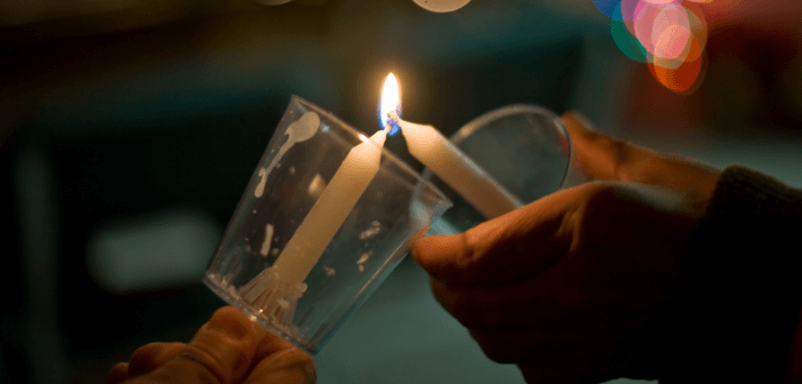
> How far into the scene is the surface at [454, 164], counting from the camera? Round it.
0.21 meters.
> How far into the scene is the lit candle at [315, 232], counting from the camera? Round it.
0.20 meters.
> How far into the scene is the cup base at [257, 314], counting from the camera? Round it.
0.21 meters.
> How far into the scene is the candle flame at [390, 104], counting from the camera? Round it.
0.22 meters.
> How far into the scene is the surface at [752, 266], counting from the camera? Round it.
0.21 meters.
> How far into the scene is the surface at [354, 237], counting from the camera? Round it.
0.21 meters.
